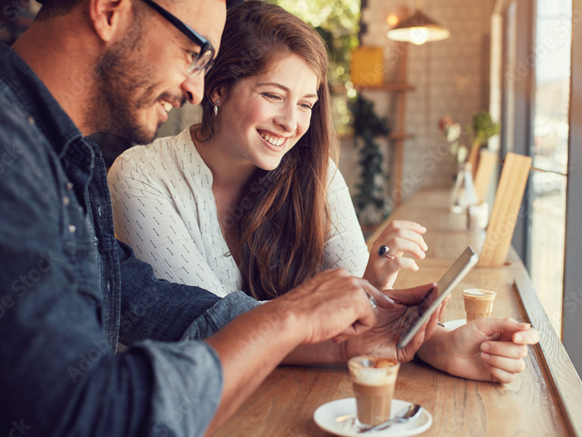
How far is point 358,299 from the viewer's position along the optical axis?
1.03m

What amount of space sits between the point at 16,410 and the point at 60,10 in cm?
63

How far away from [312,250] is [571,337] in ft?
3.31

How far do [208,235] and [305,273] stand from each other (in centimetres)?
32

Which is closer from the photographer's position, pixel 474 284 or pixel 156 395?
pixel 156 395

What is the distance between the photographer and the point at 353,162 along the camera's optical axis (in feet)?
24.4

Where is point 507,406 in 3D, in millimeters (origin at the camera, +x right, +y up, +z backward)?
(382, -331, -1076)

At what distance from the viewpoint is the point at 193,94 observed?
1118 millimetres

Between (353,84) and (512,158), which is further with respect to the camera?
(353,84)

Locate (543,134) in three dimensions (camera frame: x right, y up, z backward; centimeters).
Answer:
(145, 48, -344)

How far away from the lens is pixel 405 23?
5.24m

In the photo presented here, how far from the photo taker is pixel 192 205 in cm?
179

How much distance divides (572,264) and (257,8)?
1.35m

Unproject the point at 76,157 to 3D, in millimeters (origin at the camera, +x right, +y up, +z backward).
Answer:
(-348, 100, -1019)

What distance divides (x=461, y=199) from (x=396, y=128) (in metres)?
3.46

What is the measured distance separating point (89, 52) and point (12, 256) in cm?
41

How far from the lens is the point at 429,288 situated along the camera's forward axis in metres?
1.24

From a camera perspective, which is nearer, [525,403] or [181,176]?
[525,403]

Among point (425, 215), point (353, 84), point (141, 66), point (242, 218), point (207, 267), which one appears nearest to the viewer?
point (141, 66)

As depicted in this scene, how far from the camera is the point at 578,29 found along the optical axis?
2.01 m

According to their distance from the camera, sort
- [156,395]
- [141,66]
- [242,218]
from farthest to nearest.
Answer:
[242,218]
[141,66]
[156,395]

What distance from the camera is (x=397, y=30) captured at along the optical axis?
17.3 ft

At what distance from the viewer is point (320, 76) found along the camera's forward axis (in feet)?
6.18
